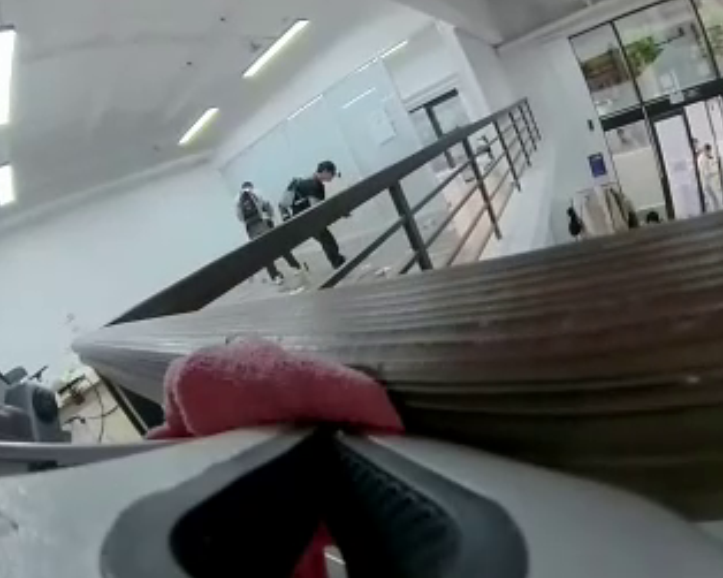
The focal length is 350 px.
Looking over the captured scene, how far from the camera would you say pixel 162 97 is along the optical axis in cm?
457.1

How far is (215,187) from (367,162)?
3.488 meters

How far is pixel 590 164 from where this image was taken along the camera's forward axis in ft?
19.477

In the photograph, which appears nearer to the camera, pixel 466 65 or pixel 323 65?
pixel 466 65

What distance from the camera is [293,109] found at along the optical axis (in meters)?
5.052

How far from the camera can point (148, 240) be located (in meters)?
5.506

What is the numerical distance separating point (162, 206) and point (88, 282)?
1.924 m

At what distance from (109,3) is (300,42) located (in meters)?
2.912

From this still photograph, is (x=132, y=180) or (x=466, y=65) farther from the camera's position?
(x=132, y=180)

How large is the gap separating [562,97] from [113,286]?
28.822ft

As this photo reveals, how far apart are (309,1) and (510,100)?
11.559ft

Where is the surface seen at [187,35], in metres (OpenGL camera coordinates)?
(-2.141, 3.159, -3.352)

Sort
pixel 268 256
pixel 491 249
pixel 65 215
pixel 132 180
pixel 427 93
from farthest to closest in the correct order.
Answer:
pixel 427 93, pixel 132 180, pixel 65 215, pixel 491 249, pixel 268 256

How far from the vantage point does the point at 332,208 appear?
111.7cm

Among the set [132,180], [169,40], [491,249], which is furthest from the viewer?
[132,180]

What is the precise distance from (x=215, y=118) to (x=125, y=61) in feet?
8.644

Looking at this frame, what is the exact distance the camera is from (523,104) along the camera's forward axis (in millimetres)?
5574

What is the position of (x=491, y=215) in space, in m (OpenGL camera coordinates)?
(0.971, 0.531, -2.488)

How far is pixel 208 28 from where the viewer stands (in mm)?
3458

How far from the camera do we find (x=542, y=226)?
273.0 centimetres

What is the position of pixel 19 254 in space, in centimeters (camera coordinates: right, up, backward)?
(-519.3, 39.2, -386.7)

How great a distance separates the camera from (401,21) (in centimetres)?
378.3

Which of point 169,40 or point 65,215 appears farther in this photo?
point 65,215
